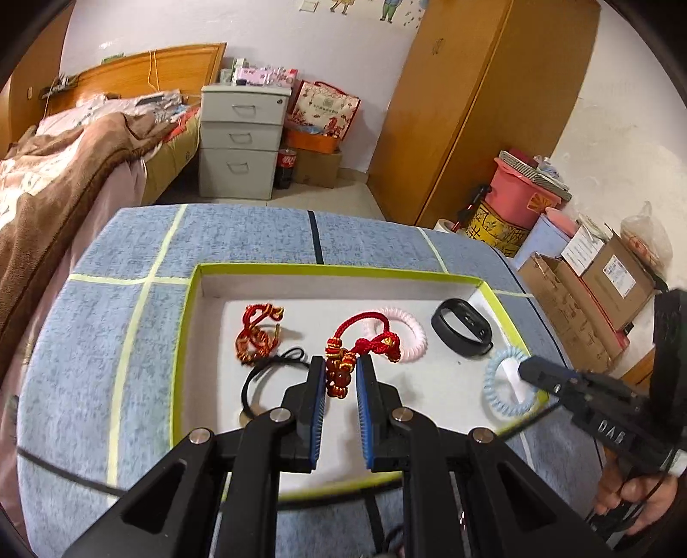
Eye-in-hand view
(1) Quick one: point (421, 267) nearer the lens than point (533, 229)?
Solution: yes
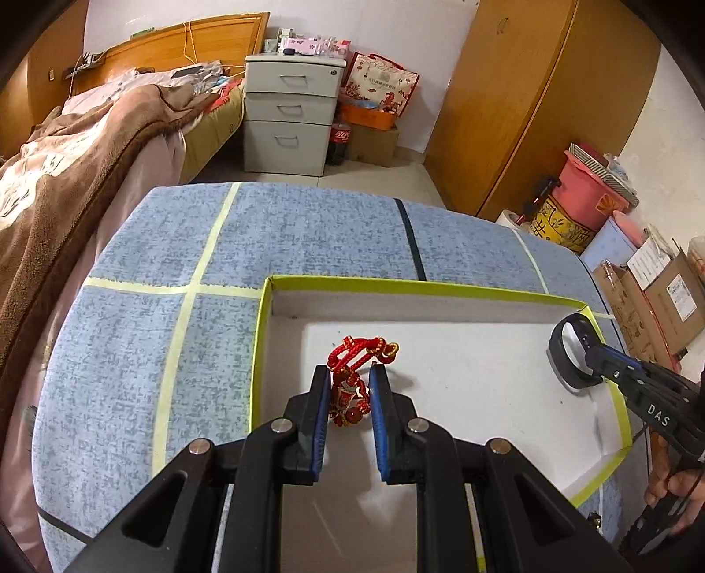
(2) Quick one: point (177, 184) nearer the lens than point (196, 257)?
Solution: no
